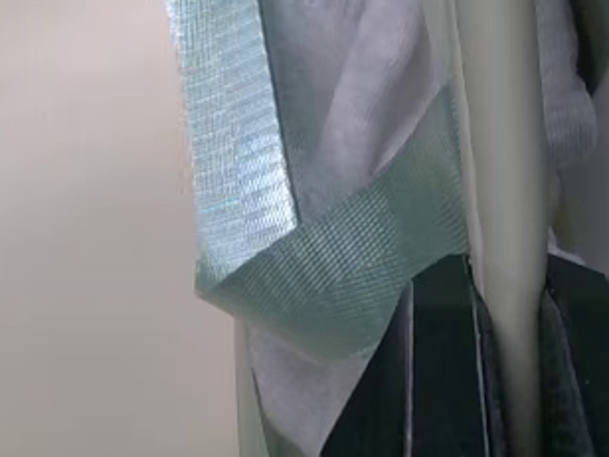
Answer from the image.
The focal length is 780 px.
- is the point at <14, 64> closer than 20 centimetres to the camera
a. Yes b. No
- b. No
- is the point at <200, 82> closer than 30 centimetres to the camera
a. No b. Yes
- b. Yes
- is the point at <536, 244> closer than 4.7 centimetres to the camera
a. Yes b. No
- b. No
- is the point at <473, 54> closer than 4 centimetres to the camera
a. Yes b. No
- b. No
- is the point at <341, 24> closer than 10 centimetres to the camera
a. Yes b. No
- b. No
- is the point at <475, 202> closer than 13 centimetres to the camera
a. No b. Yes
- b. Yes
